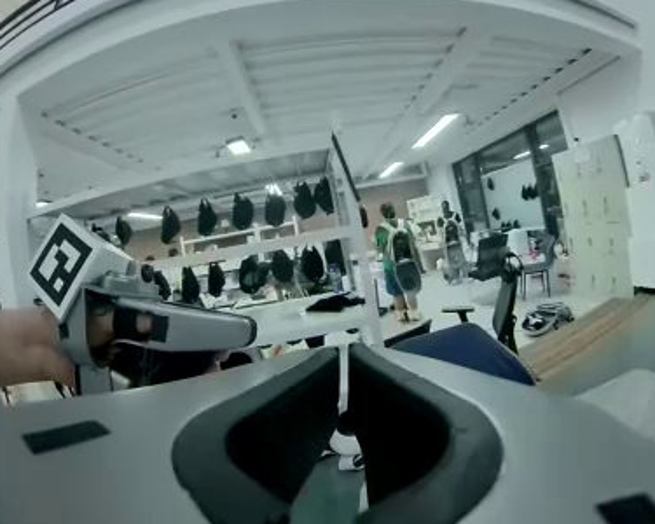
* **lens-to-spot at column 205, row 217 distance:** 1.8 m
* **camera-to-spot at column 442, row 182 distance:** 5.2 m
* **the spot at column 477, row 226 z-depth:** 5.0 m
* **distance camera to the spot at column 259, row 133:** 2.9 m
* **depth to the spot at column 584, row 285:** 2.4 m
* **camera range to the spot at column 179, row 30:** 1.0 m
